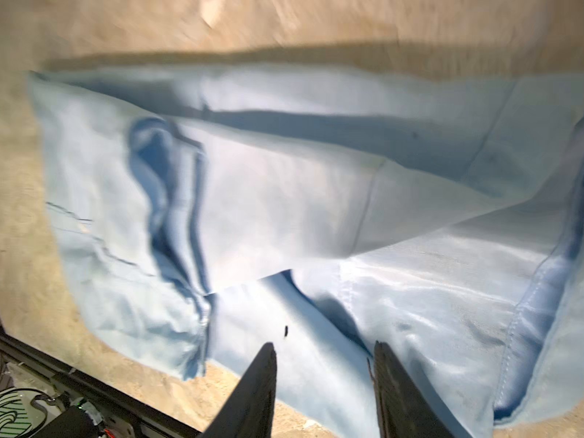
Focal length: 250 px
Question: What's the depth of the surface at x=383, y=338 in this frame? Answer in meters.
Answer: 0.155 meters

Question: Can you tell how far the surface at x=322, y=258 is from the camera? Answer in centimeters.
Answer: 13.2 centimeters

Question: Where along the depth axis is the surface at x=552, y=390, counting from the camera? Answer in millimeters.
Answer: 120 millimeters

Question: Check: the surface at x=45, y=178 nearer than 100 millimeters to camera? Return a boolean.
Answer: False

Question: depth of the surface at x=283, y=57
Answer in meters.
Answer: 0.151 meters

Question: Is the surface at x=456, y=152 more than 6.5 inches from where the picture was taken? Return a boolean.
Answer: False

